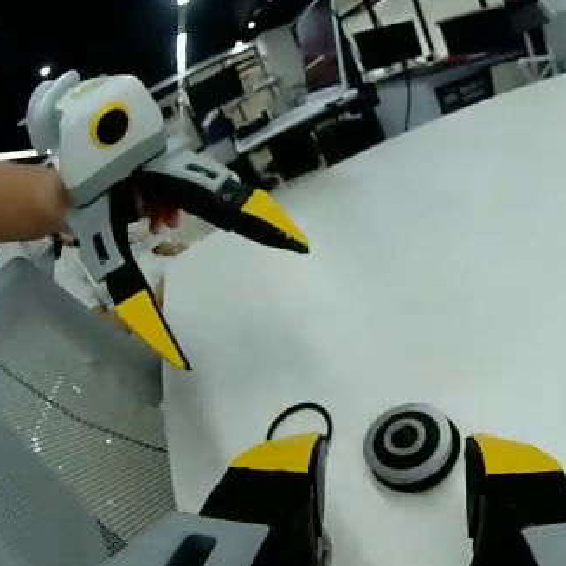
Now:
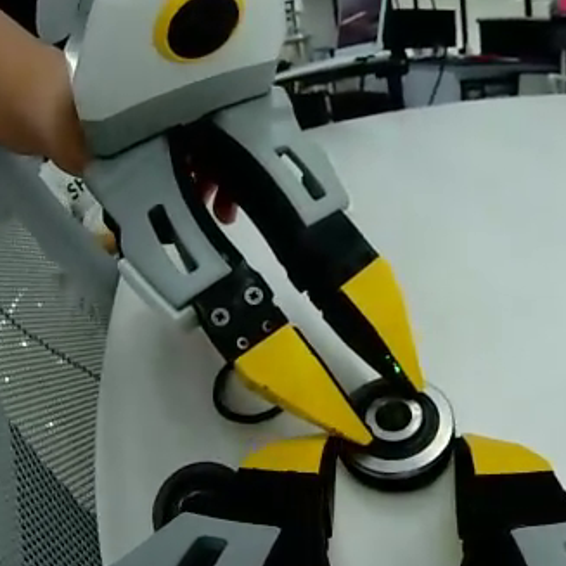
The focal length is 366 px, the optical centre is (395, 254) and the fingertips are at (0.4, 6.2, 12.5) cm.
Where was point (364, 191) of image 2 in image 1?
[359, 232]
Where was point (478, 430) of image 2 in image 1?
[488, 430]
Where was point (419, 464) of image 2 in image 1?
[430, 469]
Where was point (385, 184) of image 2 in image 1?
[376, 220]
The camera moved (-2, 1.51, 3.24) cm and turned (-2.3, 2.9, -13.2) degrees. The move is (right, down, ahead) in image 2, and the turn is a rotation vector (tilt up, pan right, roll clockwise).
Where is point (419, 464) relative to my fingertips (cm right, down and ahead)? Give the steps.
Match in image 1: (430, 469)
Lens distortion: too large to triangulate
Depth ≈ 10.6 cm
Right of the camera ≈ 0.8 cm
Down from the camera ≈ 6.9 cm
From the fingertips = (right, down, depth) − fingertips = (0.8, 6.9, 10.6) − (0.4, 6.2, 12.5) = (0.4, 0.7, -1.9) cm
Is that point where the fingertips would close? yes
